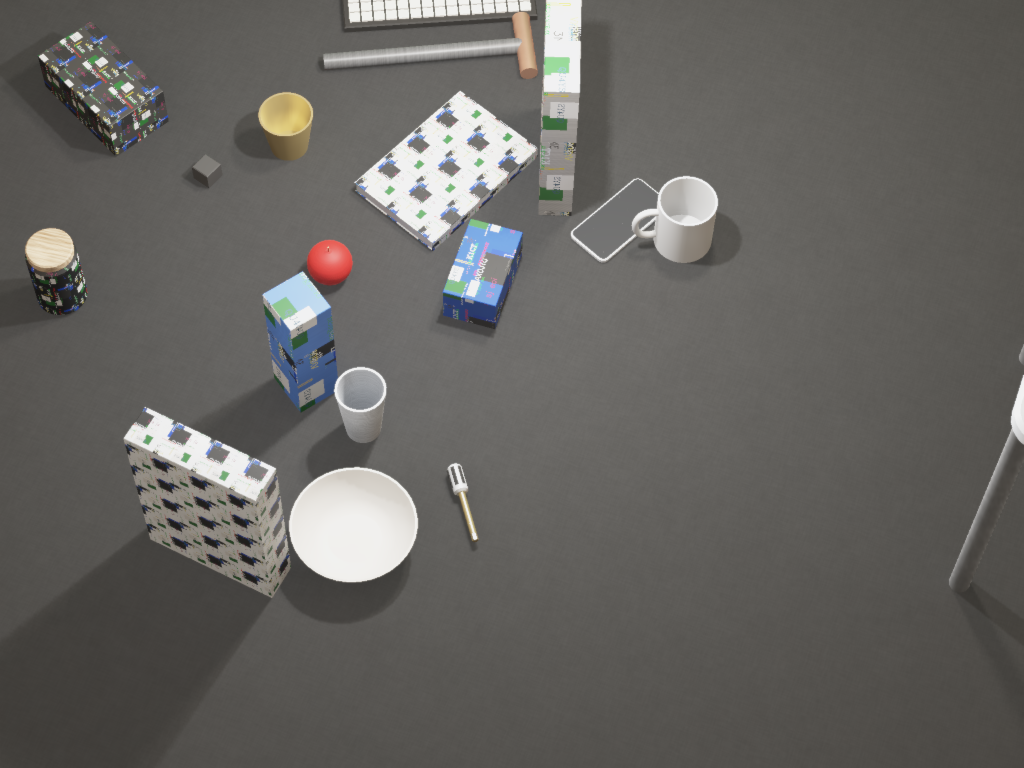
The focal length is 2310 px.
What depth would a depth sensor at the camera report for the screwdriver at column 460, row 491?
approx. 3.17 m
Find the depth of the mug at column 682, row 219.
approx. 3.42 m
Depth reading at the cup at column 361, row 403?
approx. 3.23 m
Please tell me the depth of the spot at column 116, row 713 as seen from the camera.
approx. 3.02 m
